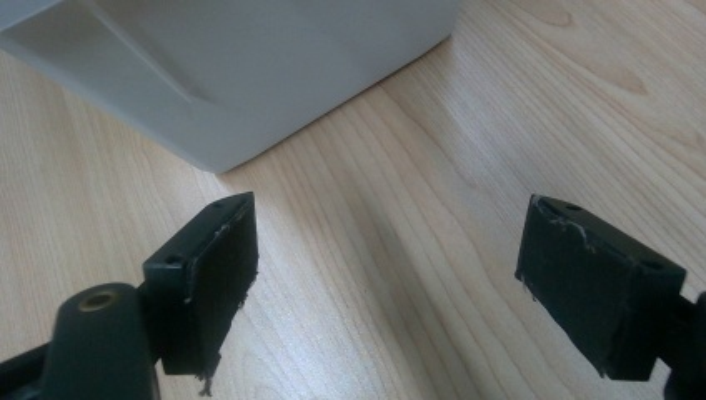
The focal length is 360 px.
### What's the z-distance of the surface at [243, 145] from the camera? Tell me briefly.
About 0.17 m.

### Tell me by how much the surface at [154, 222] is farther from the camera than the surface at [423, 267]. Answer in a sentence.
The surface at [154, 222] is 0.03 m farther back.

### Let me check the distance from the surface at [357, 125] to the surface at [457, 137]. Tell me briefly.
Close to 0.05 m.

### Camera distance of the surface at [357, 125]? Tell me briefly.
Roughly 0.19 m.

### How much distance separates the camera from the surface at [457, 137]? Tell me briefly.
Roughly 0.18 m from the viewpoint.

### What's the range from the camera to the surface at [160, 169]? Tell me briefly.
0.20 m or so.

